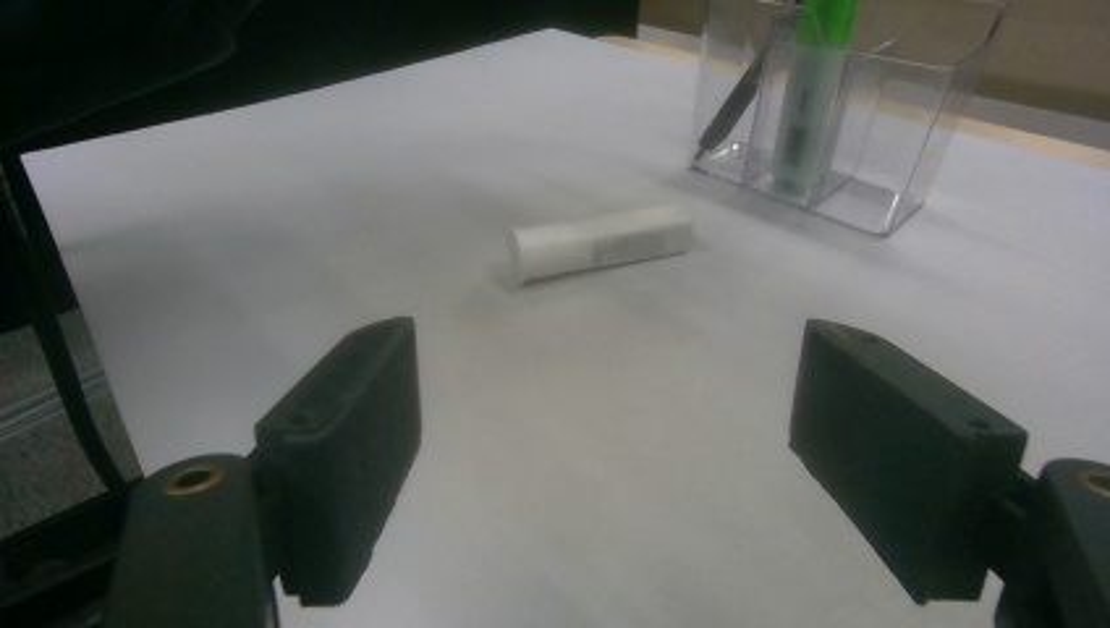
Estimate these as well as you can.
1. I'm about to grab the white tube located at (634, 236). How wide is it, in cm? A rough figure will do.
2 centimetres
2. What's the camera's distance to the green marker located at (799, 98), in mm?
289 millimetres
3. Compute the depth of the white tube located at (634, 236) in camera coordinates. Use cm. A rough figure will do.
27 centimetres
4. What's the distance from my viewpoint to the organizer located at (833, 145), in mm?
287 millimetres
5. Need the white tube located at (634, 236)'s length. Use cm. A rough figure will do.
9 centimetres
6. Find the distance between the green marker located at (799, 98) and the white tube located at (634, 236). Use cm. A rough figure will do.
11 centimetres
